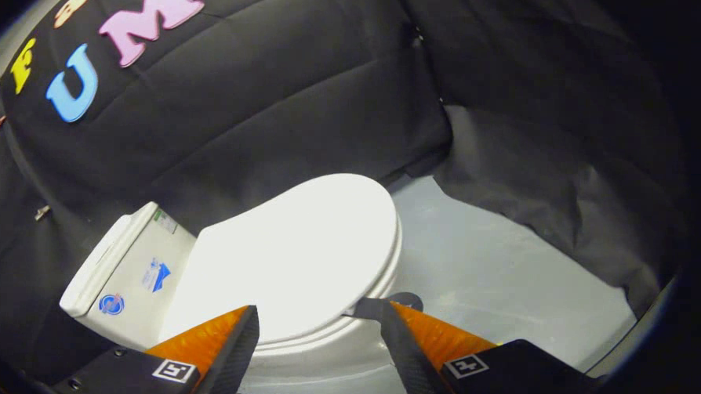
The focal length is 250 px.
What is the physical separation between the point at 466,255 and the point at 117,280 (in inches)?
28.61

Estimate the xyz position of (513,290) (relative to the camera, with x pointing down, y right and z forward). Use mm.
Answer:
(206, 325, 379)

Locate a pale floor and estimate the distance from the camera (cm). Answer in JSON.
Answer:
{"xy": [502, 279], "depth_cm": 41.9}

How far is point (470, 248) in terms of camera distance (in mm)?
534

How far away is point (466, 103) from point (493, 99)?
0.124 m

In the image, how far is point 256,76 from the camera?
691mm

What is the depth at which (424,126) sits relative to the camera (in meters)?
0.958

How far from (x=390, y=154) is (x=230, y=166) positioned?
622 mm

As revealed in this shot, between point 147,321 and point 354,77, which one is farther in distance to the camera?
point 354,77

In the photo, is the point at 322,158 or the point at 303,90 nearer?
the point at 303,90

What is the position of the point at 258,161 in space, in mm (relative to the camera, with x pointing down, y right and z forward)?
(-149, -335, 874)

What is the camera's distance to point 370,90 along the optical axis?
82.1 centimetres

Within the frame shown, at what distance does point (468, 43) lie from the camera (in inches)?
22.61

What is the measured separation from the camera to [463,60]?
2.125 ft

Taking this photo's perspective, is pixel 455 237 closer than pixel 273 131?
Yes

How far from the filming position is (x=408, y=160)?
1.034m

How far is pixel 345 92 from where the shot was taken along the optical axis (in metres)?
0.806

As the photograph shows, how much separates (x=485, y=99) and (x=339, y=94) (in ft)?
1.654
